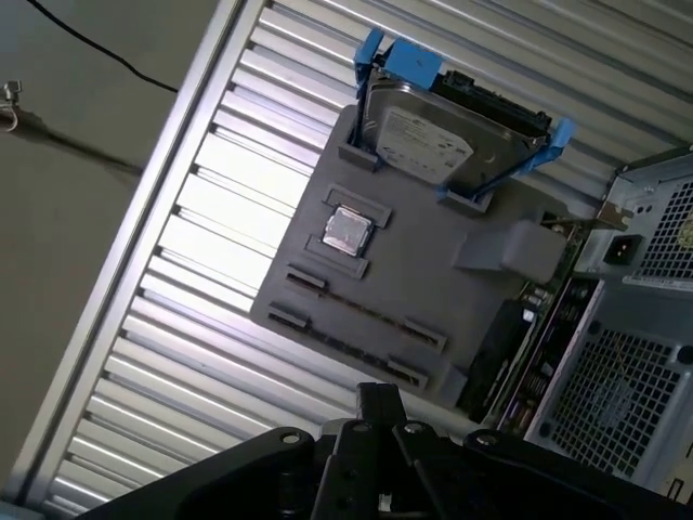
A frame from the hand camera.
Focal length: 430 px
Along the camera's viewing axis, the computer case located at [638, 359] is 0.254 meters out.
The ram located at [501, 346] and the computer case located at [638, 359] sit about 0.082 meters from each other.
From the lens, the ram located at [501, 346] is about 0.306 meters away.
